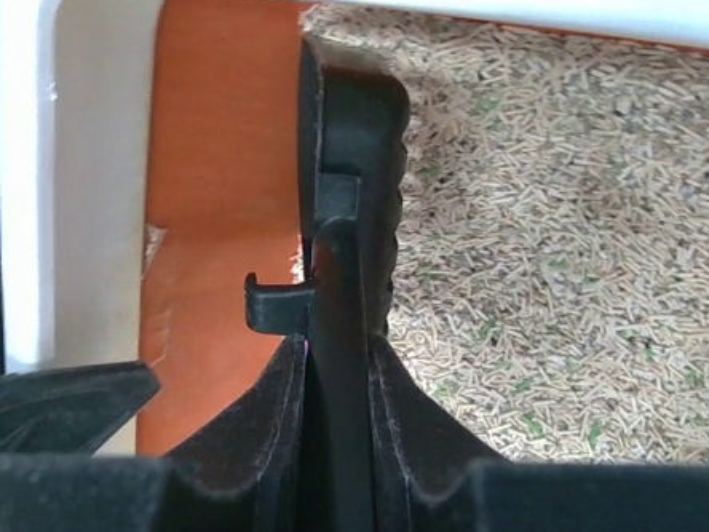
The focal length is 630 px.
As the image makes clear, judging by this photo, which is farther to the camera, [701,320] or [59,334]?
[701,320]

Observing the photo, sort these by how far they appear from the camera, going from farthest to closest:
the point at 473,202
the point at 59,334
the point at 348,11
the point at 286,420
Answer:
the point at 473,202
the point at 348,11
the point at 59,334
the point at 286,420

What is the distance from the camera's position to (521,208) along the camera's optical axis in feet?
0.81

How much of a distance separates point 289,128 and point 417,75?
5.4 centimetres

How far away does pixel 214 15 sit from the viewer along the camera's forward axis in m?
0.21

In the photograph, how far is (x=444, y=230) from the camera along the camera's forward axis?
26.4 cm

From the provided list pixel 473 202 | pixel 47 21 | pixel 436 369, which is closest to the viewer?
pixel 47 21

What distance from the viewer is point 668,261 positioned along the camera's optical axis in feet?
0.76

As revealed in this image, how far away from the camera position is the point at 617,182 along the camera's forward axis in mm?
228

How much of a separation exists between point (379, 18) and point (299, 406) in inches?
6.71

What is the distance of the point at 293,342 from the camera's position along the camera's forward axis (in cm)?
13.8

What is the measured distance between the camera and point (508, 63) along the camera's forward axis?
225mm

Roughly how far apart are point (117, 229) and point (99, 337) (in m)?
0.04

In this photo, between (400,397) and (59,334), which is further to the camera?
(59,334)

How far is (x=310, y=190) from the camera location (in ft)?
0.57

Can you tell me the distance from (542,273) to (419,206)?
0.187ft

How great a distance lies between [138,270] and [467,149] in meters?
0.13

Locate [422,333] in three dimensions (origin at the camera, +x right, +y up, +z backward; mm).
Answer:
(30, -30, -282)

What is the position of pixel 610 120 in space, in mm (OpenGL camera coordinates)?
(89, 50, -218)

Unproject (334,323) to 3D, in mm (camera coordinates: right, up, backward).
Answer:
(-4, -12, -132)

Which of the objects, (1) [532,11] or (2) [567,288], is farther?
(2) [567,288]

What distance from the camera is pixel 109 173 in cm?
19.4

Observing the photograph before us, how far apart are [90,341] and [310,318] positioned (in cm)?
9.9
